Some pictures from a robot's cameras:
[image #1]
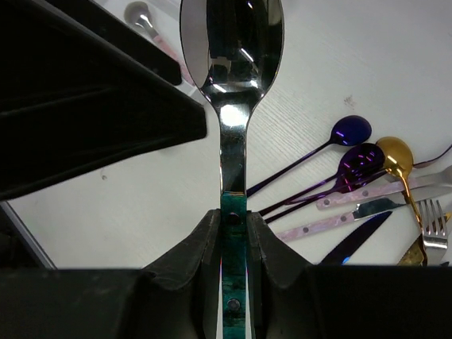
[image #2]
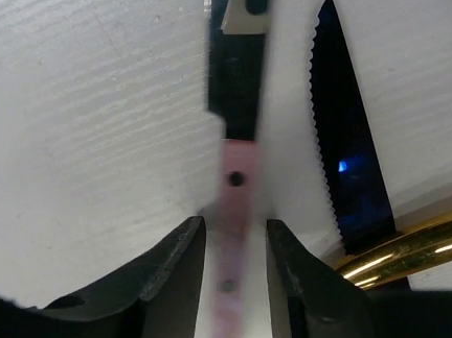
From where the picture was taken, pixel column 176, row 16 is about 12 centimeters away.
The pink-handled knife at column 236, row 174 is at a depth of 14 centimeters.
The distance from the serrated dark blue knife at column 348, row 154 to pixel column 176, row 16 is 7 centimeters.
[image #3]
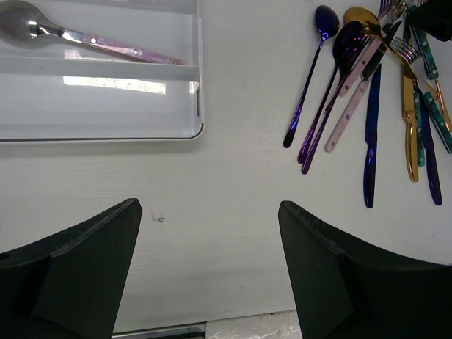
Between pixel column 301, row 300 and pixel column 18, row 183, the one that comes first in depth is pixel column 301, row 300.
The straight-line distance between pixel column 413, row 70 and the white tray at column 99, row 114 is 45 centimeters.
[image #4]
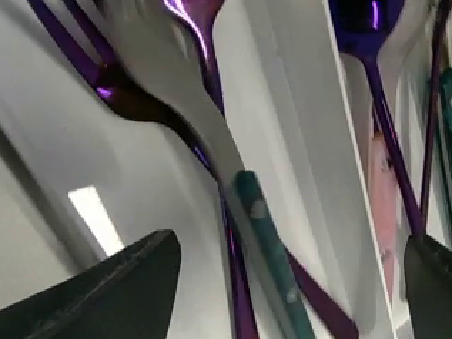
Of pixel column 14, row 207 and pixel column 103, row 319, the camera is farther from pixel column 14, row 207.
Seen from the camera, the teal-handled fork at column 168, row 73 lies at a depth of 16 centimeters.
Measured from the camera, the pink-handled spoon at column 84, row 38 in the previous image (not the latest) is 31 centimeters away.
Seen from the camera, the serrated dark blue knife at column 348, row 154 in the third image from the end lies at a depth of 13 centimeters.
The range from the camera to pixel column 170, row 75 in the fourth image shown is 16 centimeters.
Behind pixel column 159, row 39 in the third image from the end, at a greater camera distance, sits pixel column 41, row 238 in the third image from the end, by 4 centimeters.
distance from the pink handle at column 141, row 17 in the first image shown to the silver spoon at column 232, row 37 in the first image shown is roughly 43 centimeters
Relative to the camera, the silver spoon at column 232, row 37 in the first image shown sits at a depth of 13 centimeters.
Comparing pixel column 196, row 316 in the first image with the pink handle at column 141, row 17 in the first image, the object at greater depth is the pink handle at column 141, row 17 in the first image.
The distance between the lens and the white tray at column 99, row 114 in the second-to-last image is 32 centimeters.
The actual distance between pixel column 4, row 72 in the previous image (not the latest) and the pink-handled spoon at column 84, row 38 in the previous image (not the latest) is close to 9 centimeters.
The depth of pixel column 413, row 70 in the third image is 44 centimeters.
